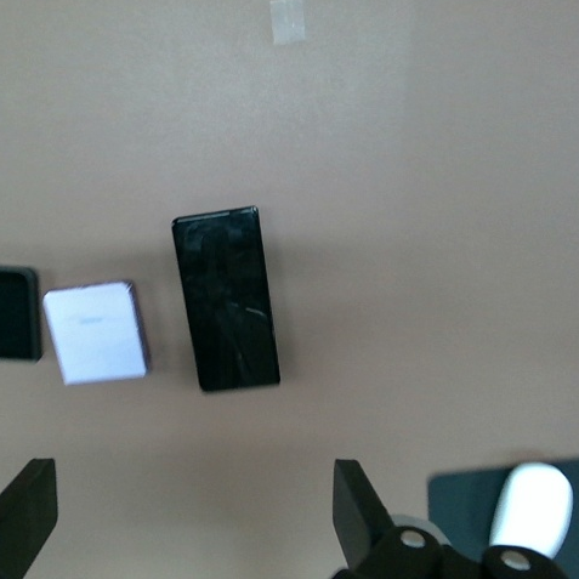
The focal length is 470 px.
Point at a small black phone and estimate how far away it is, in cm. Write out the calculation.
Location: (219, 248)
Opposite edges: (214, 212), (239, 388)
Size in pixels = sqrt((239 - 214)^2 + (388 - 212)^2) = 178 px
True size ≈ 15.3 cm
Distance = focal length * true size / size in pixels = 470 * 15.3 / 178 = 40.4 cm
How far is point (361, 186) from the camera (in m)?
0.38
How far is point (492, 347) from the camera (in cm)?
41.6
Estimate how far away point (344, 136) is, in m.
0.37
